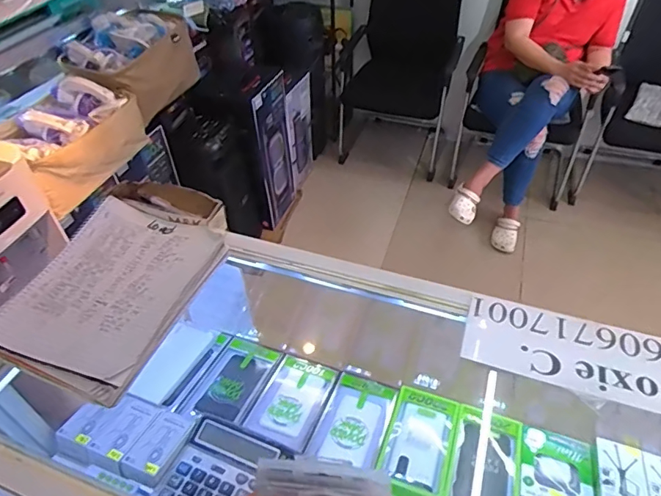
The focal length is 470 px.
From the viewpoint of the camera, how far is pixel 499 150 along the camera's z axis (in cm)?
192.1

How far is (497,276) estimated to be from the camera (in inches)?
80.85

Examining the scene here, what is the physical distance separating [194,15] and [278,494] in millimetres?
2092

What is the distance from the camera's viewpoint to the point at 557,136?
7.169 feet

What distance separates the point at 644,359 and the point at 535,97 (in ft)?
5.402

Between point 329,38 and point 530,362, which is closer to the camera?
point 530,362

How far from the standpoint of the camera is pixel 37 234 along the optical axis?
1.247m

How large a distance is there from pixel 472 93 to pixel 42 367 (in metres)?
2.150

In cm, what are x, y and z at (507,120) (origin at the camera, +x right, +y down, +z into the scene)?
(73.8, -53.1, 198.9)

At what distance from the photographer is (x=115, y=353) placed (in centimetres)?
51.9

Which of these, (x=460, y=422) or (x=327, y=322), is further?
(x=327, y=322)

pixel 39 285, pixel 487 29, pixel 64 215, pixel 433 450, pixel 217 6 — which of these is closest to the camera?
pixel 39 285

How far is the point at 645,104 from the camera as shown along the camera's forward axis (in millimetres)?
2163

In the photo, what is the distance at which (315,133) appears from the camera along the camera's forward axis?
2727 millimetres

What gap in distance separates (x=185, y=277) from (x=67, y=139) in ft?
3.655

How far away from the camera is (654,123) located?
2054 millimetres

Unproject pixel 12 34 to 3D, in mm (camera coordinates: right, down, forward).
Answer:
(-1007, -678, 1497)

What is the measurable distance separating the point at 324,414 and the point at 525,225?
5.939 ft

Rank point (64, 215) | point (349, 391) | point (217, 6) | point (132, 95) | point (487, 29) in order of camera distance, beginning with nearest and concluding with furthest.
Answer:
point (349, 391) < point (64, 215) < point (132, 95) < point (217, 6) < point (487, 29)

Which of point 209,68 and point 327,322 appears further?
point 209,68

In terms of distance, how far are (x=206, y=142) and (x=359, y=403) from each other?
4.199 feet

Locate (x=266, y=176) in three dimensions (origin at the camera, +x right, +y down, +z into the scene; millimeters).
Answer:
(-281, -315, 2088)

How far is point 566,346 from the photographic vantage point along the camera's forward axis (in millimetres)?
562
